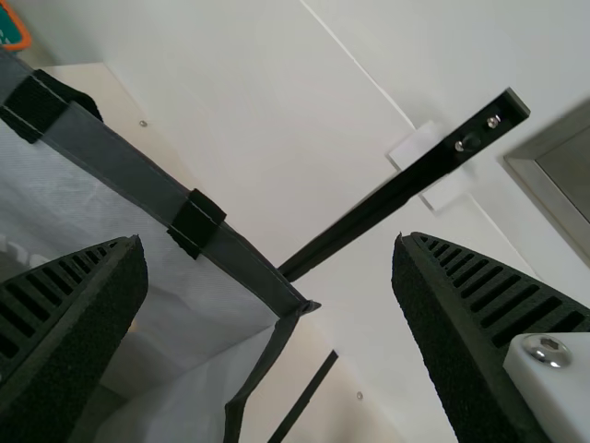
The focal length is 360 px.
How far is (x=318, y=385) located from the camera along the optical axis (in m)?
0.663

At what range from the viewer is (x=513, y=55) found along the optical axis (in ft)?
1.429

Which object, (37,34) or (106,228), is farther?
(37,34)

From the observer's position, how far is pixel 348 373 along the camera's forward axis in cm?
71.7

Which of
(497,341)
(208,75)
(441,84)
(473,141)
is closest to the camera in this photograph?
(497,341)

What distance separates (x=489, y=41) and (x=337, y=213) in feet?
1.015

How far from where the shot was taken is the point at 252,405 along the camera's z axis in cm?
57.5

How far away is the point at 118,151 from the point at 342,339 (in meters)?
0.591

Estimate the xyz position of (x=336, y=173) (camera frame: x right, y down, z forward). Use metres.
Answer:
(0.064, -0.073, 0.567)

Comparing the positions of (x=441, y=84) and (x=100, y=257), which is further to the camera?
(x=441, y=84)

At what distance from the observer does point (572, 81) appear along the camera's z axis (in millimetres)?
417

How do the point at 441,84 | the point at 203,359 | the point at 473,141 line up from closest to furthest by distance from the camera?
the point at 203,359 < the point at 473,141 < the point at 441,84

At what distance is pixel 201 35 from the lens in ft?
1.962

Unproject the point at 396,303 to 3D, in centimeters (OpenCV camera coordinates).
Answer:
(16.8, 13.6, 59.9)

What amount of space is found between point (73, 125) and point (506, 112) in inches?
16.04

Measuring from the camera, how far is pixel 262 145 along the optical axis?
622mm

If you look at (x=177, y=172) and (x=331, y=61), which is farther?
(x=177, y=172)

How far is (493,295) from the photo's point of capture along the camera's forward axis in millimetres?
82

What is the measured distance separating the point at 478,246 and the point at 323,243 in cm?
24.6

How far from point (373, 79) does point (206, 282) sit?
0.394m

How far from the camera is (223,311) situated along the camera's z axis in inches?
10.17

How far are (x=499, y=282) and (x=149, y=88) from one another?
2.515 ft

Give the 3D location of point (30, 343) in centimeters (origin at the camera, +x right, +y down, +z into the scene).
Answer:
(-5.0, 2.3, 6.8)
